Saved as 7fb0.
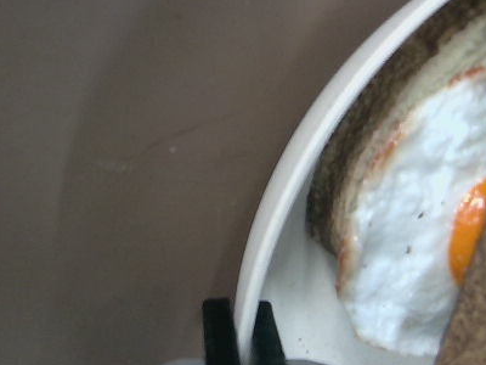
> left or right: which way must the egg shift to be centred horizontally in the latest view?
Left
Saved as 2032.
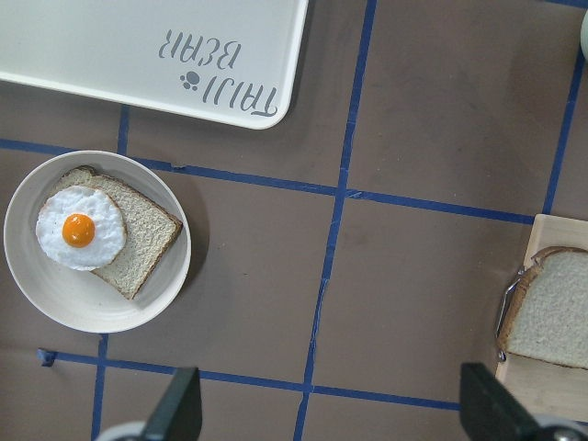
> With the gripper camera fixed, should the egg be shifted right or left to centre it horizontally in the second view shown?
Right
